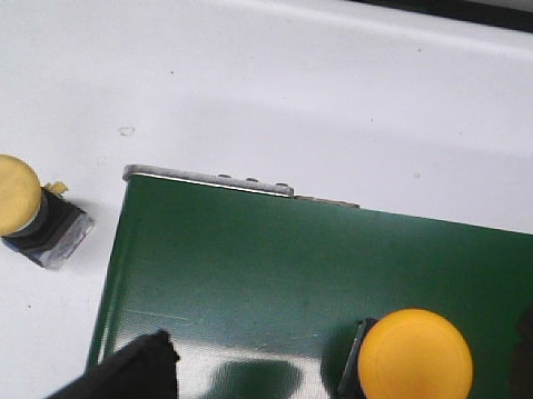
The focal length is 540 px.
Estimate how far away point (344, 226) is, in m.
0.263
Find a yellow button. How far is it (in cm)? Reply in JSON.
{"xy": [415, 369], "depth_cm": 16.7}
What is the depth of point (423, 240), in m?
0.266
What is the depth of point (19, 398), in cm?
29.0
